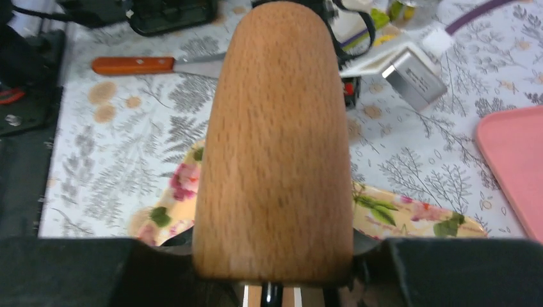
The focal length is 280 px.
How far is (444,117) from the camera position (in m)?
0.312

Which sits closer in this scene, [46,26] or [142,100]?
[142,100]

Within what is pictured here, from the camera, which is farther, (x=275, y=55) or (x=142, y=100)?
(x=142, y=100)

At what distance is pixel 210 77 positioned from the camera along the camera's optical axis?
37.3 cm

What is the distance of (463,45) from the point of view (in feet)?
1.188

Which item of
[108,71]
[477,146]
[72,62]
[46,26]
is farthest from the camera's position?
[46,26]

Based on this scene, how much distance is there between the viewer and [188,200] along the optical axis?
28.6 centimetres

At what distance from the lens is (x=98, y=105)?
1.203 ft

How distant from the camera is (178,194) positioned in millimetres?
287

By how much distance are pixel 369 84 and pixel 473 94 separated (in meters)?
0.120

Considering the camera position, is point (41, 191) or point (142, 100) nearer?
point (41, 191)

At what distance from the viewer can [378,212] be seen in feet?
0.863

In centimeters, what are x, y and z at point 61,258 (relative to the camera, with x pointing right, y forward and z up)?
(-2.5, 3.2, -1.2)

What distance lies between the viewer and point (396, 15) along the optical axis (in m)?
0.383

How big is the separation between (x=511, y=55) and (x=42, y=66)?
62.5 centimetres

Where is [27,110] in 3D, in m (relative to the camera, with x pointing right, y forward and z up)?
(-0.326, 0.362, 0.061)

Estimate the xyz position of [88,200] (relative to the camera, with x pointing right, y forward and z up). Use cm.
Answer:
(-20.3, 30.1, -4.8)

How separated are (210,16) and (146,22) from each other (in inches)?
3.85

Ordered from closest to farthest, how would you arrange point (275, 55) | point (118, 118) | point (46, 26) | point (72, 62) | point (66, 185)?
point (275, 55) < point (66, 185) < point (118, 118) < point (72, 62) < point (46, 26)

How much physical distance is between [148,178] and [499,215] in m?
0.355

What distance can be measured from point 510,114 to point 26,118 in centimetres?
57.7

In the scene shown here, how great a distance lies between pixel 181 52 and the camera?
403 mm

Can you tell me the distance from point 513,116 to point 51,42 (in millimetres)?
637
